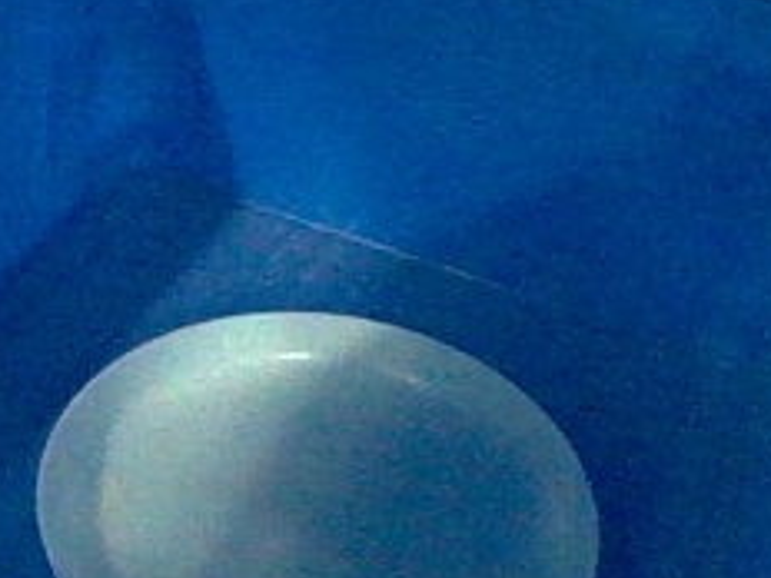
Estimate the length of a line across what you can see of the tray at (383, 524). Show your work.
Physical size: about 18.6 cm
Edges: (38, 524), (599, 524)
Apparent size = 599 - 38 = 561 px
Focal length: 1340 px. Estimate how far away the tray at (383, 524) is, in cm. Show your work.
Depth = focal length * physical size / apparent size = 1340 * 18.6 / 561 = 44.4 cm
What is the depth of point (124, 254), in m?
0.58
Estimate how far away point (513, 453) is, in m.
0.49
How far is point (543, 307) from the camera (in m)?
0.59
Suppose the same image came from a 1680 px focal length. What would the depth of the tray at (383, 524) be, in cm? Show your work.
Depth = focal length * physical size / apparent size = 1680 * 18.6 / 561 = 55.7 cm
